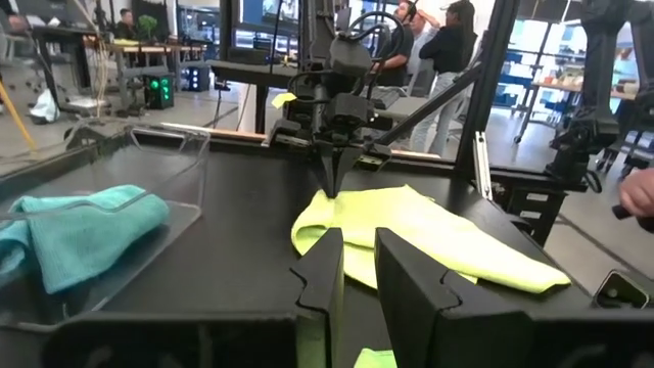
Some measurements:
Question: lateral delta fingertips to the turquoise blue cloth @ (76, 230)
Use centimeters. Number only. Count right as positive.
Answer: -23.0

Question: what's the forward distance to the turquoise blue cloth @ (76, 230) from the fingertips along the gripper's axis
Use centimeters. Number only.
Answer: 15.6

